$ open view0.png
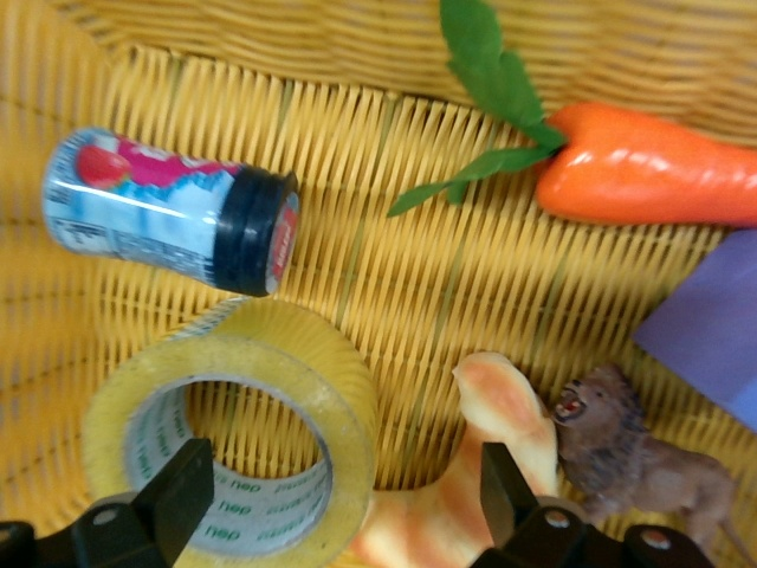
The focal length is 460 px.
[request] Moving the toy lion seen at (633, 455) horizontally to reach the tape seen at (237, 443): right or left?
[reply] left
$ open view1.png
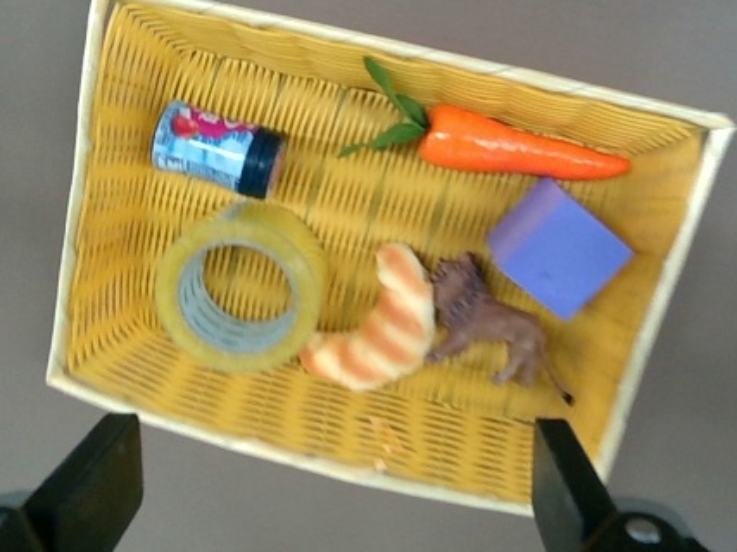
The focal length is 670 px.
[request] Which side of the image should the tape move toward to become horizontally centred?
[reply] right
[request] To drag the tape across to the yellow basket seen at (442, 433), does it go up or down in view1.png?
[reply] down
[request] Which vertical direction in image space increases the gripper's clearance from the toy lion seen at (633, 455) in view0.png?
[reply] up
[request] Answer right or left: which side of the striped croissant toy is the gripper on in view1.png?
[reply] left
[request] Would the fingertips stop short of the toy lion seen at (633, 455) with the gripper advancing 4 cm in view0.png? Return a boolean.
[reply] false
